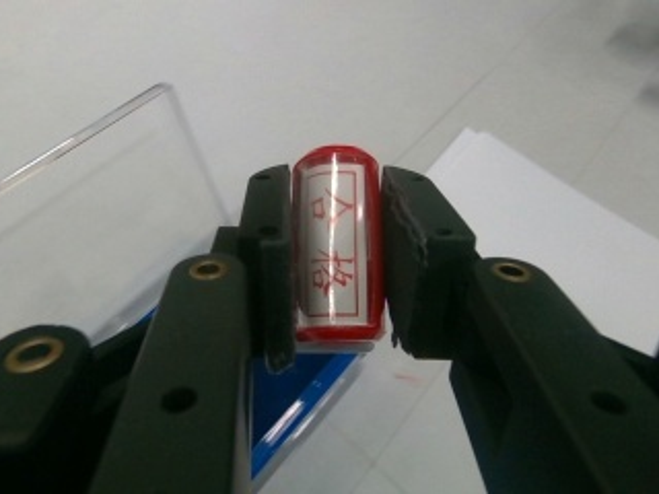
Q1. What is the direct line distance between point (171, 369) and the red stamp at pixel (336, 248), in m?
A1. around 0.05m

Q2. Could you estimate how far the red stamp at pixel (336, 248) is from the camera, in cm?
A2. around 10cm

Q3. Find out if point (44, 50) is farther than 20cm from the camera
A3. yes

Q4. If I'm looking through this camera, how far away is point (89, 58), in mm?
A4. around 290mm

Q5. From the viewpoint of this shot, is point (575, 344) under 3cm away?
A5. no

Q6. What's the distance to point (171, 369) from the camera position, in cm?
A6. around 6cm

